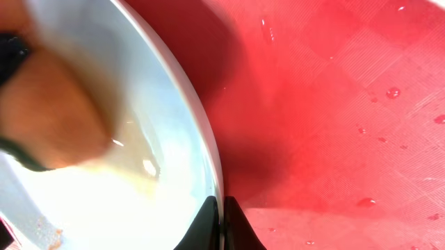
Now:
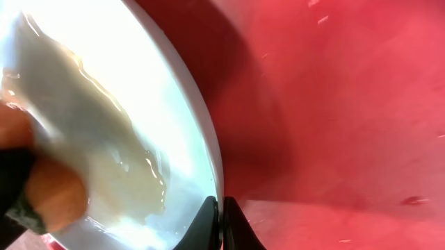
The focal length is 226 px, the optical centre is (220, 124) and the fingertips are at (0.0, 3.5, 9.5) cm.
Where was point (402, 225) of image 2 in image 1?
[359, 225]
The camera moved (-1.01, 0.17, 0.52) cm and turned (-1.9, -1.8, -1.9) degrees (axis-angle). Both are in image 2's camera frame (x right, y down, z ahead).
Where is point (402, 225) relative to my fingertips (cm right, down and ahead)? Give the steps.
Match in image 1: (359, 225)
Lens distortion: small
With the camera's turn undone = (359, 225) rotated by (1.9, 1.8, 1.9) degrees = (363, 223)
Parallax in x = 363 - 402 = -39 px
Pixels from centre = 363 - 220 = 143 px
Depth = (focal length * move right - pixels from centre * move ahead) / parallax = (226 * (-1.01) - 143 * 0.52) / (-39) = (-228.26 - 74.36) / (-39) = -302.62 / (-39) = 7.8 cm
Right of the camera = (x - centre x) * depth / focal length = (402 - 220) * 7.8 / 226 = 6.3 cm
Down from the camera = (y - centre y) * depth / focal length = (225 - 124) * 7.8 / 226 = 3.5 cm
From the fingertips = (right, down, depth) - fingertips = (6.3, 3.5, 7.8) - (0.0, 3.5, 9.5) = (6.3, 0.0, -1.7) cm
Would the fingertips close on that exact spot? no
